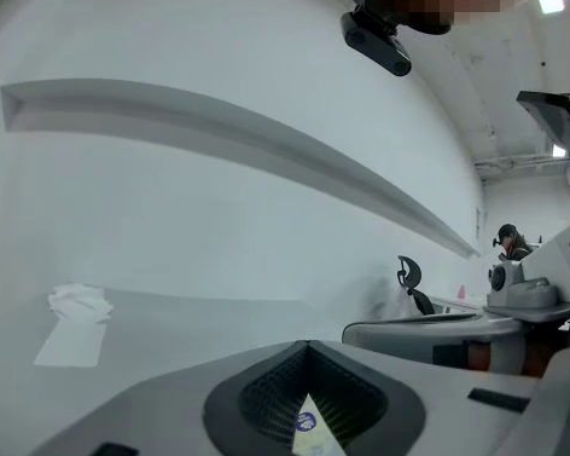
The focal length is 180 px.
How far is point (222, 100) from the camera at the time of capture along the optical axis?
0.60 meters

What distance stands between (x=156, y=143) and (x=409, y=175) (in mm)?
1433

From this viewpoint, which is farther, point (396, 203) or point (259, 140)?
point (396, 203)

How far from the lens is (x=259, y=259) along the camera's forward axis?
0.79 meters

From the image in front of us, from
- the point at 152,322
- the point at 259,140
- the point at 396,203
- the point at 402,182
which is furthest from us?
the point at 396,203

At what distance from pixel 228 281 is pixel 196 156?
528mm

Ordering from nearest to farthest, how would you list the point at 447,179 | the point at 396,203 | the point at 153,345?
the point at 153,345
the point at 396,203
the point at 447,179

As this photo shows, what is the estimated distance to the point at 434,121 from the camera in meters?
1.41

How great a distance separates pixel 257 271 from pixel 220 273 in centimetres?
16.1

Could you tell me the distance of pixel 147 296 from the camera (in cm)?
56.0

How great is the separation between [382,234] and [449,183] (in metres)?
1.23

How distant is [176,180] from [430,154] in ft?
6.06

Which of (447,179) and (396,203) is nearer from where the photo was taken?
(396,203)

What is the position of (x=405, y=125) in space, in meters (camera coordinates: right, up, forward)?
(0.863, 0.800, 1.123)

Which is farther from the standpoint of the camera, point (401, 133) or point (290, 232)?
point (401, 133)

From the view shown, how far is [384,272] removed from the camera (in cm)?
114.6

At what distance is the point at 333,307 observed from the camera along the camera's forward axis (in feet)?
3.10

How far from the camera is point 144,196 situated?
24.41 inches

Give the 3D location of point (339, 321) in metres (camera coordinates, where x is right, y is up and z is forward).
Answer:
(0.322, -0.553, 0.960)

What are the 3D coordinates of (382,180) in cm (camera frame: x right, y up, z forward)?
(56.0, 29.0, 97.5)

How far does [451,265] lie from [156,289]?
290.9cm

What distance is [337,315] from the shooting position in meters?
0.95

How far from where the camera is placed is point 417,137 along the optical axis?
3.911 ft
